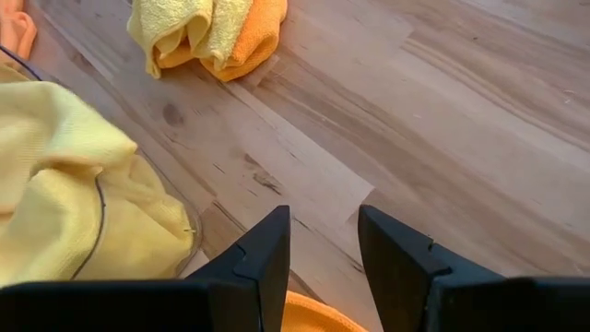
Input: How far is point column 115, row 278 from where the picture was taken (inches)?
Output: About 7.5 in
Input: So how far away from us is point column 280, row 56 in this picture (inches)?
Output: About 11.2 in
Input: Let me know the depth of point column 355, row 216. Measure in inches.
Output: About 8.9 in
